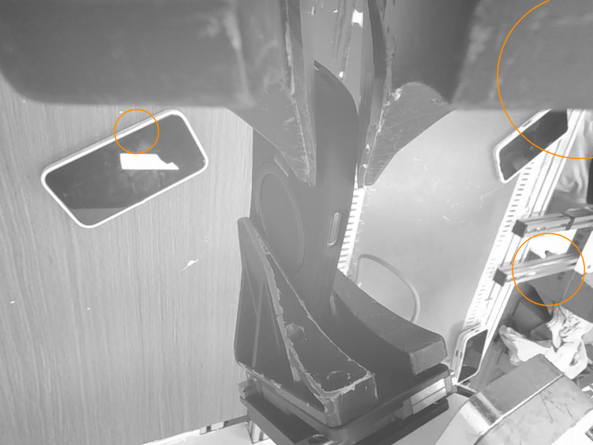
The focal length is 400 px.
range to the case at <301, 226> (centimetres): 17.4
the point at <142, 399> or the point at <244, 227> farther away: point at <142, 399>
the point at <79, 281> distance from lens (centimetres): 47.5
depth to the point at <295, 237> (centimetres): 18.4
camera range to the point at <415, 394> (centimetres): 15.6
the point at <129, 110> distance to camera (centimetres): 41.5
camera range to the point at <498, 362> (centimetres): 260.2
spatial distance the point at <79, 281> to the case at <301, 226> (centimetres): 39.6
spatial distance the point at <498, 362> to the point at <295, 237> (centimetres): 293.2
